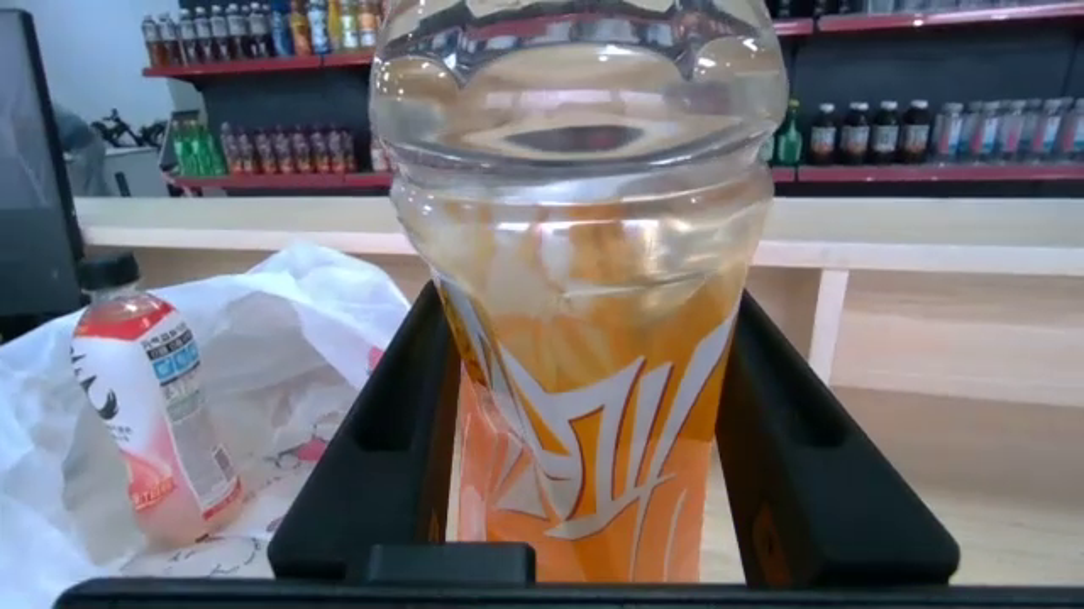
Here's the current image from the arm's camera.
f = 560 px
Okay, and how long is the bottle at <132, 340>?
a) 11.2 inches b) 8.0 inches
b)
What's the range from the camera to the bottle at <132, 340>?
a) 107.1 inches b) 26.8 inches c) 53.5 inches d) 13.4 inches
d)
